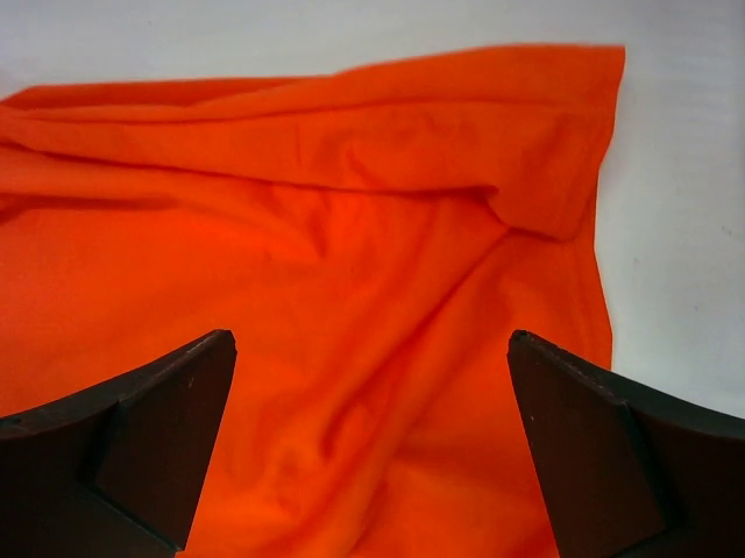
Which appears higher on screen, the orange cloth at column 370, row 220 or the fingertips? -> The orange cloth at column 370, row 220.
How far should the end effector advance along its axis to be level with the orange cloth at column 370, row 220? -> 12.3 centimetres.
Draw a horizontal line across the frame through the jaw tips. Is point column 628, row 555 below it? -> Yes.
